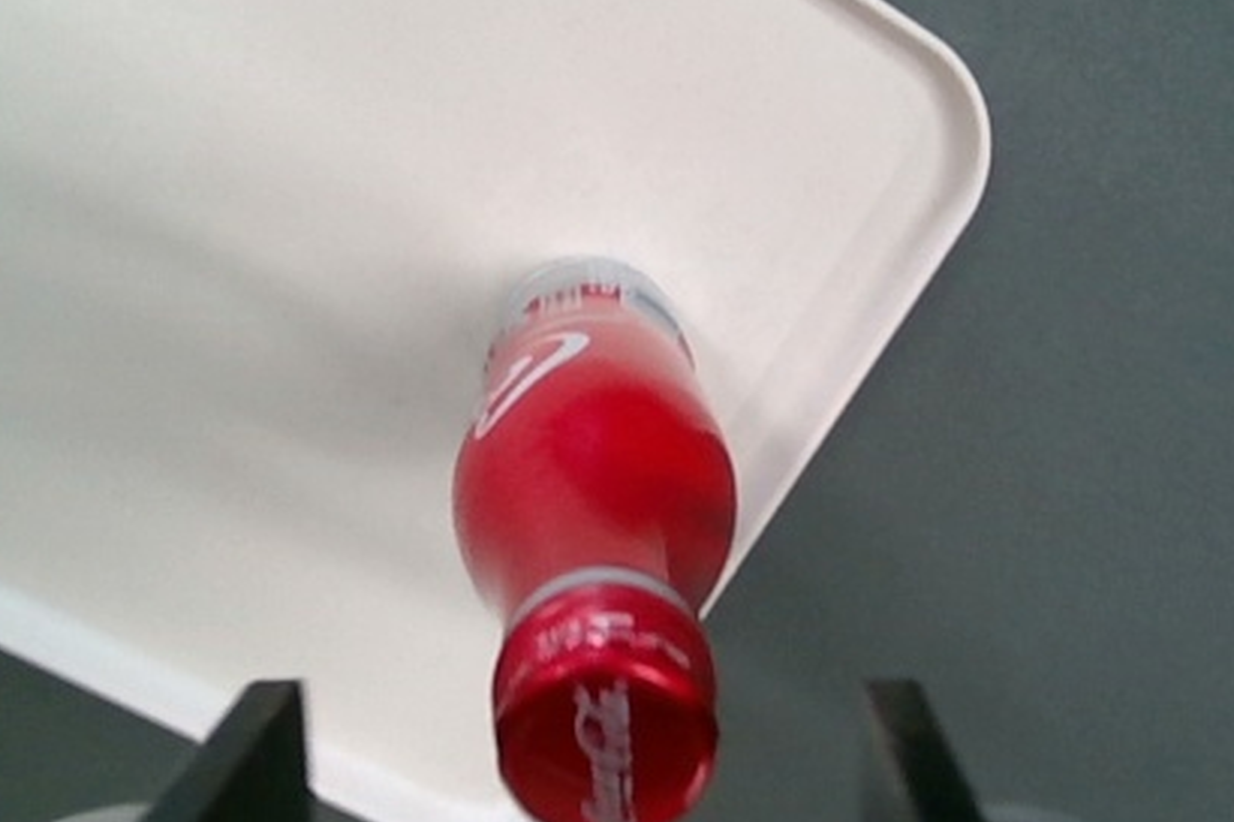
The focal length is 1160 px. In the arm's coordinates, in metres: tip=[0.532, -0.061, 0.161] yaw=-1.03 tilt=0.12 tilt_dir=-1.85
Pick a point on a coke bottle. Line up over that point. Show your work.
Coke bottle: pixel (591, 546)
Where the gripper would land: (569, 719)
Error right in the picture: about 0.004 m
Error up in the picture: about 0.015 m
Picture right, in the arm's axes = (cos(yaw), sin(yaw)) = (cos(-1.03), sin(-1.03)) = (0.515, -0.857)
Picture up, in the arm's axes = (-sin(yaw), cos(yaw)) = (0.857, 0.515)
Move = error right * picture right + error up * picture up = 0.004 * (0.515, -0.857) + 0.015 * (0.857, 0.515) = (0.015, 0.004) m
Target = tip + move = (0.532, -0.061) + (0.015, 0.004) = (0.547, -0.057) m
Length of the move = sqrt(0.015^2 + 0.004^2) = 0.016 m
Already lined up (within 0.02 m)? 0.016 < 0.02, so yes
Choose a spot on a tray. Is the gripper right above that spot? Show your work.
Tray: pixel (58, 140)
Where the gripper would land: (569, 719)
Error right in the picture: about -0.121 m
Error up in the picture: about 0.070 m
Picture right, in the arm's axes = (cos(yaw), sin(yaw)) = (cos(-1.03), sin(-1.03)) = (0.515, -0.857)
Picture up, in the arm's axes = (-sin(yaw), cos(yaw)) = (0.857, 0.515)
Move = error right * picture right + error up * picture up = -0.121 * (0.515, -0.857) + 0.070 * (0.857, 0.515) = (-0.002, 0.140) m
Target = tip + move = (0.532, -0.061) + (-0.002, 0.140) = (0.530, 0.079) m
Length of the move = sqrt((-0.002)^2 + 0.140^2) = 0.140 m
Lined up (within 0.02 m)? 0.140 >= 0.02, so no
